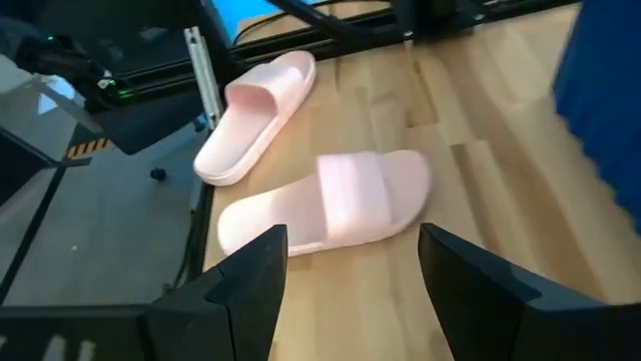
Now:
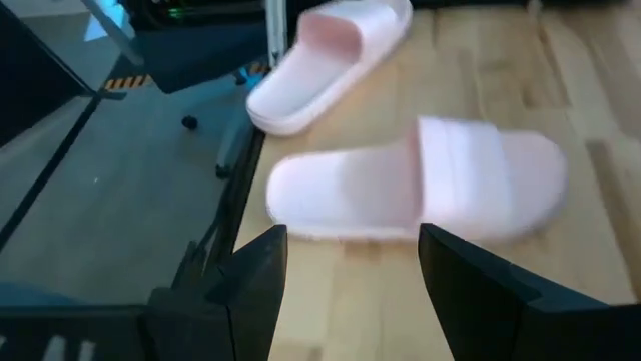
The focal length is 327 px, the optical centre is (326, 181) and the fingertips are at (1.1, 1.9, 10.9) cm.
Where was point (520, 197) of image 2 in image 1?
[399, 202]
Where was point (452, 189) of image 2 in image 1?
[344, 206]
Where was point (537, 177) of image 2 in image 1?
[410, 184]
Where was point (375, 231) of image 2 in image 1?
[302, 247]
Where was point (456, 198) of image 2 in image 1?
[348, 213]
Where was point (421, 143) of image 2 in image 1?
[320, 175]
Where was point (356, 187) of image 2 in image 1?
[286, 215]
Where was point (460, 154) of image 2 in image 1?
[348, 178]
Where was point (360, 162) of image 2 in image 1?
[287, 195]
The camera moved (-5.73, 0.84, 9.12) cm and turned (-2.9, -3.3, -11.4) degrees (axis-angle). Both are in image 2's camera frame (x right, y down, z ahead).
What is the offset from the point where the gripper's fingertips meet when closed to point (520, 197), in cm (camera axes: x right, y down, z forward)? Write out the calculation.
Match in image 1: (399, 202)
Lens distortion: small
Without the rotation = (399, 202) rotated by (2.9, 3.3, 11.4) degrees = (415, 202)
Shift in x = 415 − 520 = -105 px
Pixels from centre = 415 − 326 = 89 px
Depth = (focal length × move right − pixels from centre × move ahead) / shift = (327 × (-5.73) − 89 × 9.12) / (-105) = (-1873.71 − 811.68) / (-105) = -2685.39 / (-105) = 25.6 cm
Right of the camera ≈ 15.4 cm
Down from the camera ≈ 1.2 cm
From the fingertips = (right, down, depth) − fingertips = (15.4, 1.2, 25.6) − (1.1, 1.9, 10.9) = (14.3, -0.7, 14.7) cm
Between the fingers? no
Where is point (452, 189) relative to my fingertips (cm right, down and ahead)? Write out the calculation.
Match in image 1: (344, 206)
Lens distortion: small
Without the rotation = (344, 206) rotated by (2.9, 3.3, 11.4) degrees = (359, 195)
Shift in x = 359 − 452 = -93 px
Pixels from centre = 359 − 326 = 33 px
Depth = (focal length × move right − pixels from centre × move ahead) / shift = (327 × (-5.73) − 33 × 9.12) / (-93) = (-1873.71 − 300.96) / (-93) = -2174.67 / (-93) = 23.4 cm
Right of the camera = (x − centre x) × depth / focal length = (452 − 326) × 23.4 / 327 = 9.0 cm
Down from the camera = (y − centre y) × depth / focal length = (189 − 181) × 23.4 / 327 = 0.6 cm
From the fingertips = (right, down, depth) − fingertips = (9.0, 0.6, 23.4) − (1.1, 1.9, 10.9) = (7.9, -1.3, 12.5) cm
Between the fingers? no
